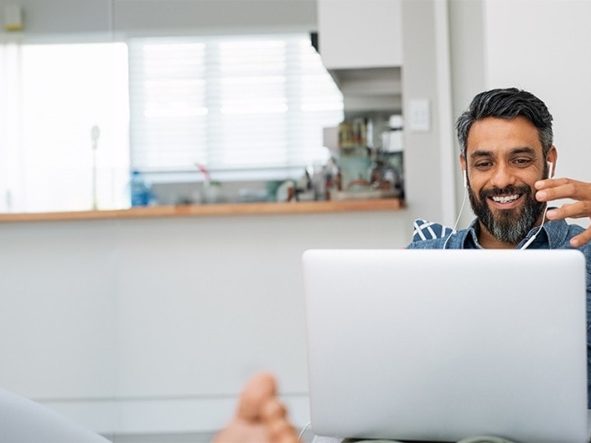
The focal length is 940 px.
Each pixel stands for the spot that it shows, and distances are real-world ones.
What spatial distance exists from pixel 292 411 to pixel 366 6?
1.64 m

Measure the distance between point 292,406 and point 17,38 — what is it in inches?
104

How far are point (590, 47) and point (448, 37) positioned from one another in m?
1.18

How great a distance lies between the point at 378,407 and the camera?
114 centimetres

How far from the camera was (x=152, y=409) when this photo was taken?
12.2ft

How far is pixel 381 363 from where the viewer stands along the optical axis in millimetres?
1121

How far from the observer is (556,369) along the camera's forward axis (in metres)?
1.10

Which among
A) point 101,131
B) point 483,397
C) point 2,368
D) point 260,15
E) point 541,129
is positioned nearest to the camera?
point 483,397

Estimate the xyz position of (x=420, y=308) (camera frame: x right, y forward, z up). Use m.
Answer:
(0.15, 1.10, -0.10)

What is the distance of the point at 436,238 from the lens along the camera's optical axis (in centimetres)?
205

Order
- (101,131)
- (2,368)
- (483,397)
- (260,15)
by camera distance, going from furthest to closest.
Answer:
(260,15)
(101,131)
(2,368)
(483,397)

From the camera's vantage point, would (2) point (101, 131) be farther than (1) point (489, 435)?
Yes

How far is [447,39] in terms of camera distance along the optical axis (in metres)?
3.71

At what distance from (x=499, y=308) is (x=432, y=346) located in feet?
0.29

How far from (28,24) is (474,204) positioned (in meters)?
3.93

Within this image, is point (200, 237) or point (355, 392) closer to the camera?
point (355, 392)

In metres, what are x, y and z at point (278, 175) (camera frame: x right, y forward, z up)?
(-0.10, 5.57, 0.27)

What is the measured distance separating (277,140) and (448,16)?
200 cm

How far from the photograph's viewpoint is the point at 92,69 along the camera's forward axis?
4.65 metres

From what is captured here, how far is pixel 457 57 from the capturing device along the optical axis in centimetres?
356

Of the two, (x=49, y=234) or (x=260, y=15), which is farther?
(x=260, y=15)

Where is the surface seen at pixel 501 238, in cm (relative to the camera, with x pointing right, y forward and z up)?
(38, 177, -3)

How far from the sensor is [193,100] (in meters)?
5.60
